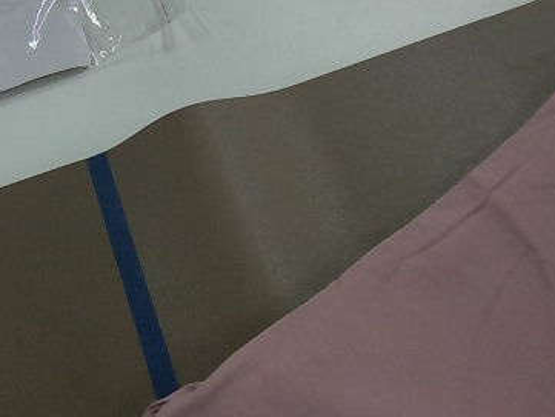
Can you measure the spot at pixel <525, 25> to the spot at pixel <2, 236>? Measure in centimetres. Just the number. -> 27.2
Is distance camera to the spot at pixel <205, 166> smaller than 70 centimeters? -> Yes
Depth reading at the spot at pixel <365, 180>? Measure in centimetres. Just the number. -> 32.6
What depth does the camera see the spot at pixel <434, 345> at? Measure in centimetres. Just the number. -> 28.4
Given 60 centimeters, is the spot at pixel <337, 370> nearer the camera than that? -> Yes
What's the range from the camera to the spot at pixel <2, 236>? Measure in centimetres. Just the number. -> 32.3
Which of the spot at pixel <525, 25> and the spot at pixel <552, 259> is at the greater distance from the camera? -> spot at pixel <525, 25>
Find the real distance, not the image one, between the spot at pixel <552, 259> and the spot at pixel <337, 370>. Measure in centimetres. Just the number. -> 10.0
